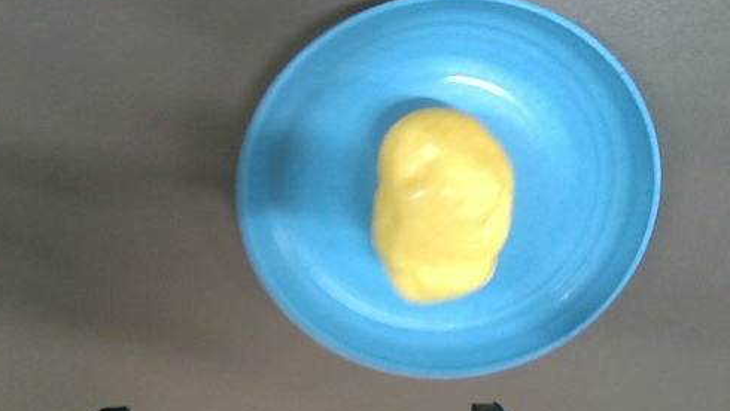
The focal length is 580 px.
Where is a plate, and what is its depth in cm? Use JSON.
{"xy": [490, 55], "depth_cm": 26.6}
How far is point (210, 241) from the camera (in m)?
0.322
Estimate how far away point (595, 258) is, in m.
0.293
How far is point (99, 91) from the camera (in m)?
0.293
